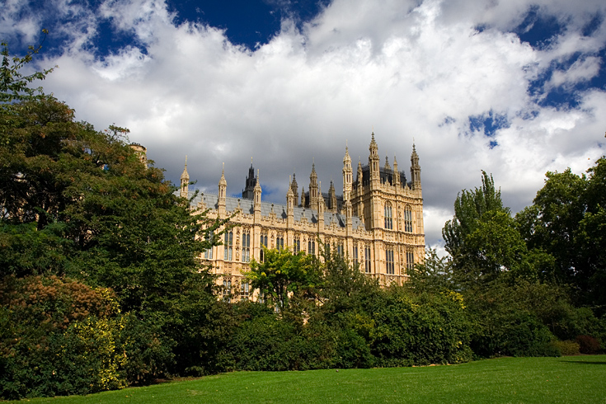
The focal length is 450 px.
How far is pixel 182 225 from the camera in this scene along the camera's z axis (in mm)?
18453

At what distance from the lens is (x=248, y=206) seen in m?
42.2

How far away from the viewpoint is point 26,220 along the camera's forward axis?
19.7 metres

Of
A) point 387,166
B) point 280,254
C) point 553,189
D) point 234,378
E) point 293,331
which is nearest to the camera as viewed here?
point 234,378

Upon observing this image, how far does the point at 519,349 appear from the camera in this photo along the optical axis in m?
24.7

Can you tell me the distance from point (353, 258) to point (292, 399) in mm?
33915

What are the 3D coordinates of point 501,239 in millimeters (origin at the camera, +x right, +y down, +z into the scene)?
(15461, 2919, 35031)

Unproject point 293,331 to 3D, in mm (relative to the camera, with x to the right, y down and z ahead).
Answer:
(-420, 6008, 20828)

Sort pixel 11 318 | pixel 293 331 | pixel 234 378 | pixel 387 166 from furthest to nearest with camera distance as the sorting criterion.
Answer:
pixel 387 166, pixel 293 331, pixel 234 378, pixel 11 318

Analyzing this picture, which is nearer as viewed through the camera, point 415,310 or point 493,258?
point 415,310

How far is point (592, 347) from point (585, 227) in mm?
7923

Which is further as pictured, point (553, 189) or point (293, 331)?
point (553, 189)

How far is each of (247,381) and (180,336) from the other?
3107 mm

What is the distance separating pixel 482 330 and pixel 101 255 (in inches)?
731

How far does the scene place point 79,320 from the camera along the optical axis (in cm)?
1399

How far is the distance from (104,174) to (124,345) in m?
8.97

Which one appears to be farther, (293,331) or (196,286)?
(293,331)

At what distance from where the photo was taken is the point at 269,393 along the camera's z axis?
12.6m

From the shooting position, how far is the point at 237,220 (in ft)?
131

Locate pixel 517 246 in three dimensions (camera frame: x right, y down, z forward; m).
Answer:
(16.34, 3.36, 34.31)

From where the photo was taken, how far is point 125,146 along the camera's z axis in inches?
894

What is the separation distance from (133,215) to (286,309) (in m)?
8.80

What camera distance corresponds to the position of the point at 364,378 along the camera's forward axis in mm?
15367
